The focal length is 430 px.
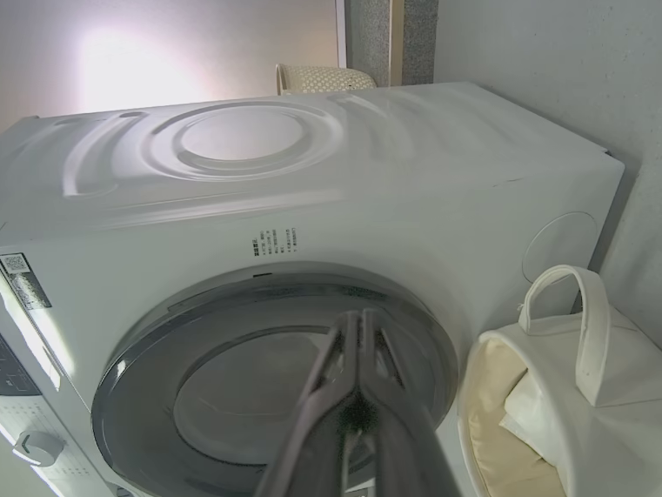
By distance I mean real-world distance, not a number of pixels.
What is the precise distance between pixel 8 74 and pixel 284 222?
45.84 inches

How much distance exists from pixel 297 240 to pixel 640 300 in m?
0.448

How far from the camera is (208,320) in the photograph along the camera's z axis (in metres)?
0.450

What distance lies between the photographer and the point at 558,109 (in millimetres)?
637

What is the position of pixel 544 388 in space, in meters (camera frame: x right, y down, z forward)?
(0.213, 0.140, 0.406)

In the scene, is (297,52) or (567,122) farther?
(297,52)

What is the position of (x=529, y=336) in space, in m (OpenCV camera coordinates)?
(0.228, 0.102, 0.474)

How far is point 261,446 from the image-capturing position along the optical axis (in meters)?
0.657

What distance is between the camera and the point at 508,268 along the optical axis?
0.541 meters

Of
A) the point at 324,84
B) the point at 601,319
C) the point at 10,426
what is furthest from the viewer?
the point at 324,84

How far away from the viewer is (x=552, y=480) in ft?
1.932

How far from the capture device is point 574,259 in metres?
0.559

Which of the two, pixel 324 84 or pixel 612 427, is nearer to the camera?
pixel 612 427

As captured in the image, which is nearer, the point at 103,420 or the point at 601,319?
the point at 601,319

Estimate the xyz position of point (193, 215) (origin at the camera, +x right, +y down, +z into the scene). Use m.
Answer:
(-0.132, -0.031, 0.421)

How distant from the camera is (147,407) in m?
0.552

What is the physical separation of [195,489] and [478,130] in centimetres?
67.2

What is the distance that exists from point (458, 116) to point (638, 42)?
0.805 ft

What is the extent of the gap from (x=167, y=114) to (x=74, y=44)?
729 millimetres

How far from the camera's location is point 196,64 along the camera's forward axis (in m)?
1.248

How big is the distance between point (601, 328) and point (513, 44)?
0.571 meters

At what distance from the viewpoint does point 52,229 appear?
41.0 cm

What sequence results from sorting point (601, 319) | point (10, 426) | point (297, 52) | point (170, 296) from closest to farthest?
point (601, 319) → point (170, 296) → point (10, 426) → point (297, 52)
